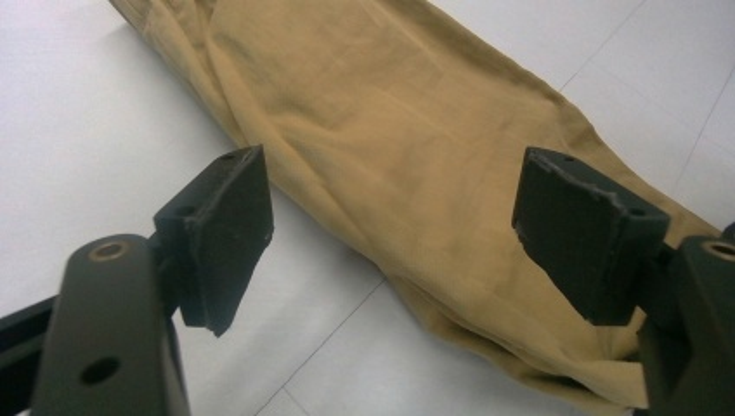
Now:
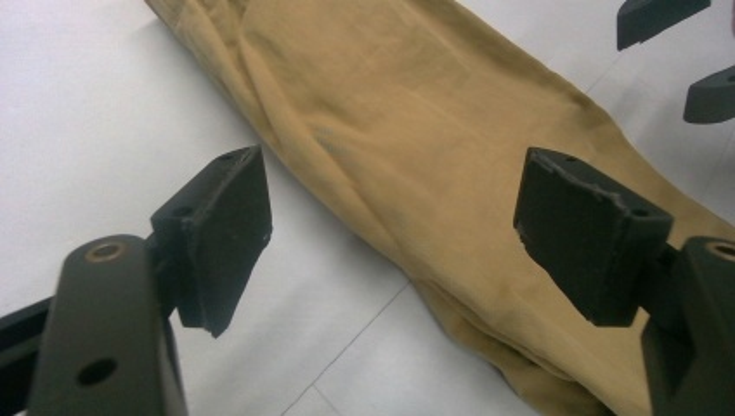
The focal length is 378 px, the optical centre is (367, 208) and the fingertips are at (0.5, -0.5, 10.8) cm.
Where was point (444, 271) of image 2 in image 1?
[417, 266]
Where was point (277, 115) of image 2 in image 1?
[245, 116]
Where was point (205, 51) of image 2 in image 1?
[172, 53]
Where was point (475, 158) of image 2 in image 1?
[447, 156]
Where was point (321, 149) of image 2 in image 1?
[291, 149]
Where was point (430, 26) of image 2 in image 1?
[402, 26]
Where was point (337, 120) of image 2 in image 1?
[306, 120]
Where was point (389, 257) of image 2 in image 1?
[362, 253]
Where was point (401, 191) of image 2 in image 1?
[371, 190]
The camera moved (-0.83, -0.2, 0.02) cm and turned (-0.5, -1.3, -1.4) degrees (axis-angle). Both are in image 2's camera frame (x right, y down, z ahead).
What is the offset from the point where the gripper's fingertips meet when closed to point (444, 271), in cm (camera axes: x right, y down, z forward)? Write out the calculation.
Match in image 1: (417, 266)
Lens distortion: small
Corrected for the turn = (417, 266) rotated by (0.5, 1.3, 1.4) degrees = (424, 264)
Parallax in x = 424 - 444 = -20 px
Pixels from centre = 424 - 367 = 57 px
Depth = (focal length * move right - pixels from centre * move ahead) / parallax = (378 * (-0.83) - 57 * 0.02) / (-20) = (-313.74 - 1.14) / (-20) = -314.88 / (-20) = 15.7 cm
Right of the camera = (x - centre x) * depth / focal length = (444 - 367) * 15.7 / 378 = 3.2 cm
Down from the camera = (y - centre y) * depth / focal length = (271 - 208) * 15.7 / 378 = 2.6 cm
Offset = (right, down, depth) - fingertips = (3.2, 2.6, 15.7) - (0.5, -0.5, 10.8) = (2.7, 3.1, 4.9) cm
If I closed now, would that point be between the fingertips? no
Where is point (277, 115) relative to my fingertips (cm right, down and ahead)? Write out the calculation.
Match in image 1: (245, 116)
Lens distortion: small
Corrected for the turn = (245, 116) rotated by (0.5, 1.3, 1.4) degrees = (256, 110)
Parallax in x = 256 - 277 = -21 px
Pixels from centre = 256 - 367 = -111 px
Depth = (focal length * move right - pixels from centre * move ahead) / parallax = (378 * (-0.83) - (-111) * 0.02) / (-21) = (-313.74 - (-2.22)) / (-21) = -311.52 / (-21) = 14.8 cm
Right of the camera = (x - centre x) * depth / focal length = (277 - 367) * 14.8 / 378 = -3.5 cm
Down from the camera = (y - centre y) * depth / focal length = (115 - 208) * 14.8 / 378 = -3.6 cm
Offset = (right, down, depth) - fingertips = (-3.5, -3.6, 14.8) - (0.5, -0.5, 10.8) = (-4.0, -3.1, 4.0) cm
If I closed now, would that point be between the fingertips? no
